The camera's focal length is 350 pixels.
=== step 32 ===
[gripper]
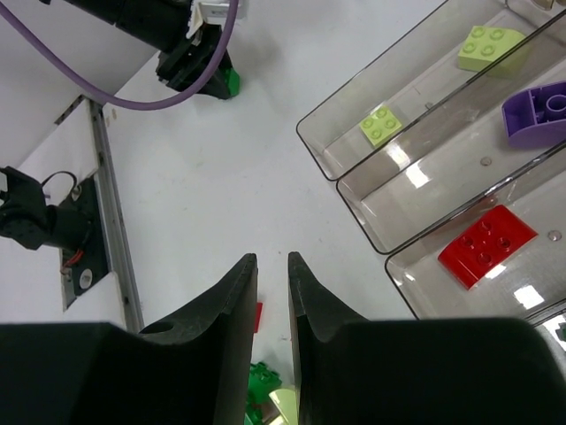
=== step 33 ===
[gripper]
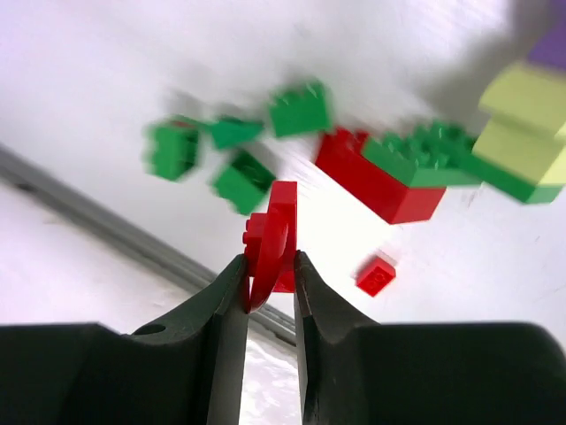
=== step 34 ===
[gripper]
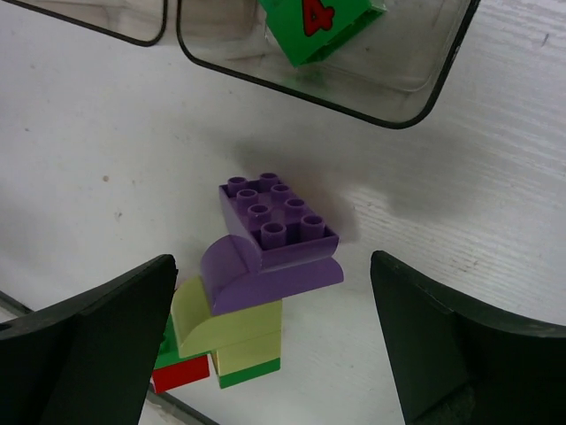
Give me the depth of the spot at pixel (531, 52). 0.121 meters.
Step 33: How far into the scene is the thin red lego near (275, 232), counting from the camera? 0.130 meters.
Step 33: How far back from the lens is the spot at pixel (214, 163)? 0.236 meters.
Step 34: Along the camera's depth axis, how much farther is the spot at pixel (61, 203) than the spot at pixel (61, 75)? 0.057 meters.
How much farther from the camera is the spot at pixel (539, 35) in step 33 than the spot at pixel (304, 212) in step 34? 0.025 meters.
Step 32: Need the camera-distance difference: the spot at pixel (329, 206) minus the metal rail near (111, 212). -0.191 meters.
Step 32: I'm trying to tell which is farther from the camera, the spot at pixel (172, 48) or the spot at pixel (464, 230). The spot at pixel (172, 48).
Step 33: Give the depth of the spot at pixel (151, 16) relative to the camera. 0.203 meters.
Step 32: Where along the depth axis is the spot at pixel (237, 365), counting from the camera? 0.084 meters.
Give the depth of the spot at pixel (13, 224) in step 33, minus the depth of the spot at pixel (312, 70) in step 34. 0.147 meters.
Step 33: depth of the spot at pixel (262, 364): 0.309 meters.
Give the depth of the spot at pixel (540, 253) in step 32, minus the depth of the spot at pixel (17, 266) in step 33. -0.060 meters.
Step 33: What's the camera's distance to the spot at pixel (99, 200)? 0.271 meters.
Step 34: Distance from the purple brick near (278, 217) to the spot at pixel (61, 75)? 0.171 meters.
